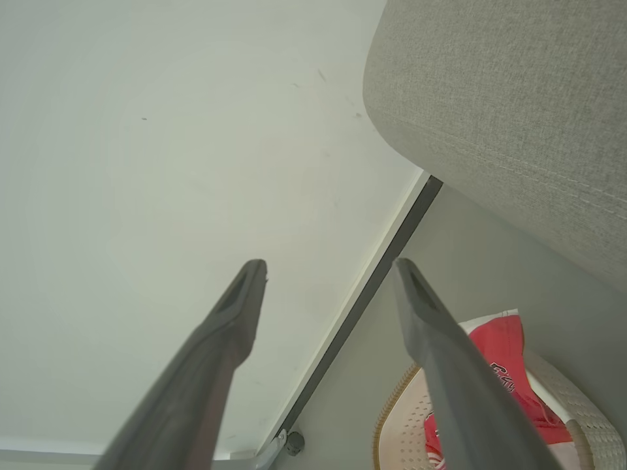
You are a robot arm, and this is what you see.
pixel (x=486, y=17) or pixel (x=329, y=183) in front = pixel (x=486, y=17)
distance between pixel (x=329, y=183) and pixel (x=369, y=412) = 53.2 centimeters
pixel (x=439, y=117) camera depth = 26.4 centimeters
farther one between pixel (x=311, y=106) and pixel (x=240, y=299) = pixel (x=311, y=106)
